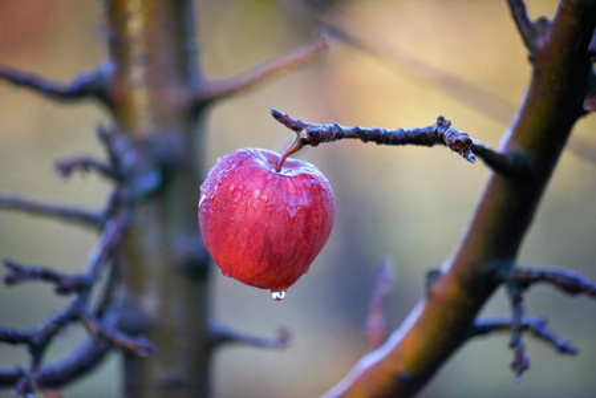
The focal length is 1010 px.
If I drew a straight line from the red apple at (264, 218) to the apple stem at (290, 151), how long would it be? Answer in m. about 0.058 metres
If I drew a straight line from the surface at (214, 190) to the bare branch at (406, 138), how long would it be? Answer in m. about 0.123 metres
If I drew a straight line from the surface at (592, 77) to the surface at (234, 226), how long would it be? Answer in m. about 0.218 metres
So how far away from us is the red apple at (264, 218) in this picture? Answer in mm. about 542 millimetres
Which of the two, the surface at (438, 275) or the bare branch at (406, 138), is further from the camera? the surface at (438, 275)
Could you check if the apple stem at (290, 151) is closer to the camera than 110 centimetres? yes
